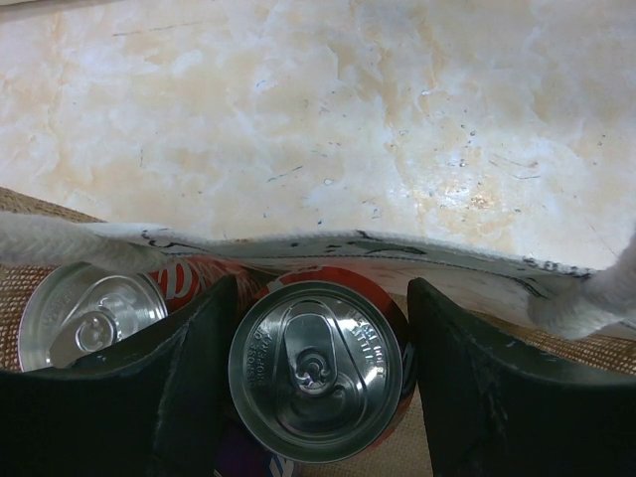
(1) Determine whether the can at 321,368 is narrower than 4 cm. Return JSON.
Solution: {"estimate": false}
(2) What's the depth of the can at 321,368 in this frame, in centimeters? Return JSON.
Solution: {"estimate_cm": 11.7}
